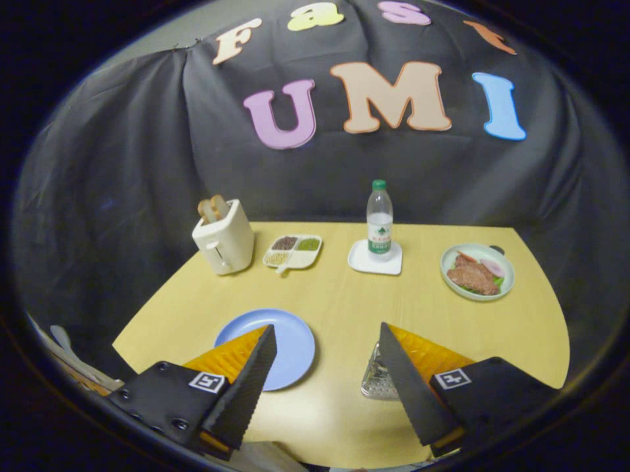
<question>Tell me the distance from the camera to the pale green dish located at (478, 271).</question>
<answer>roughly 37.1 centimetres</answer>
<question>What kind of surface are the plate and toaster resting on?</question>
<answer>A light wooden table</answer>
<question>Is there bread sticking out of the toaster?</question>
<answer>Yes, it is.</answer>
<question>How far into the scene is the blue plate located at (293, 341), counting from the camera?</question>
<answer>roughly 35.8 centimetres</answer>
<question>Work out whether the white divided tray located at (293, 252) or the bottle located at (379, 223) is the more distant one.</question>
<answer>the white divided tray</answer>
<question>How much larger is the depth of the spot at (197, 220) than that of the white coaster located at (365, 261)?</question>
<answer>roughly 41.3 centimetres</answer>
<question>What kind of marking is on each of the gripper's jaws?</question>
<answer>A square black-and-white marker</answer>
